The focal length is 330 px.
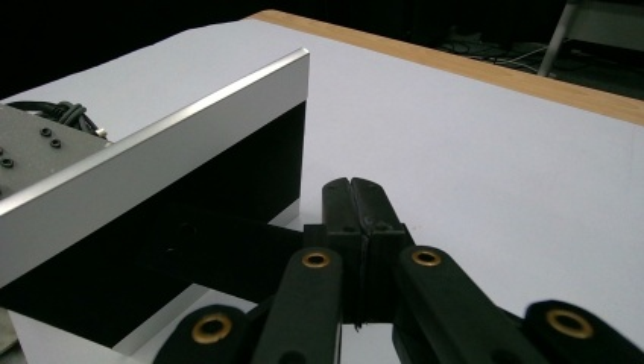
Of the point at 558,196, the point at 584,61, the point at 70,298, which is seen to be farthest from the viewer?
the point at 584,61

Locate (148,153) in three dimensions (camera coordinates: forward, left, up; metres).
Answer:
(0.132, 0.070, 0.011)

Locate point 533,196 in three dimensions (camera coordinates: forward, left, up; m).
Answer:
(0.284, -0.184, -0.013)

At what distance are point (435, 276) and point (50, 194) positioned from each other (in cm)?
12.5

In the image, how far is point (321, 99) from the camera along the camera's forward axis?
1.376 ft

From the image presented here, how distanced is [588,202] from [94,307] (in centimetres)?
35.7

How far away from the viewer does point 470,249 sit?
251 mm

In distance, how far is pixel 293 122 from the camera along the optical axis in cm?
19.7

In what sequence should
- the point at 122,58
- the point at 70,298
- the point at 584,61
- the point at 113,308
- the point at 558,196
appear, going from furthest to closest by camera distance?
the point at 584,61 → the point at 122,58 → the point at 558,196 → the point at 113,308 → the point at 70,298

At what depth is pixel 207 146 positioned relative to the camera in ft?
0.506

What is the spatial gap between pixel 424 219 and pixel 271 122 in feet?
0.527

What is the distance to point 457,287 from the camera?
0.200 feet

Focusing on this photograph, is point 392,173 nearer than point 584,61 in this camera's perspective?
Yes

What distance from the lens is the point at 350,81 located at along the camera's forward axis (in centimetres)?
44.7

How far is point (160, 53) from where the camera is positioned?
0.559 metres

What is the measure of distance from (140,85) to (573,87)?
0.601 m

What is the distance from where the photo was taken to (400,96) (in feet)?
1.349

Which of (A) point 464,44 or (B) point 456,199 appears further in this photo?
(A) point 464,44

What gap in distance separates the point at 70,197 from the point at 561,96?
509mm

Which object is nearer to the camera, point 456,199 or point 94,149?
point 94,149

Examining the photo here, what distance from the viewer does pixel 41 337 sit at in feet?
0.751

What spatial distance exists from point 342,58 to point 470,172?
11.01 inches

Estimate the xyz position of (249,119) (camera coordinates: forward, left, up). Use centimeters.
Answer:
(16.6, 3.6, 3.2)
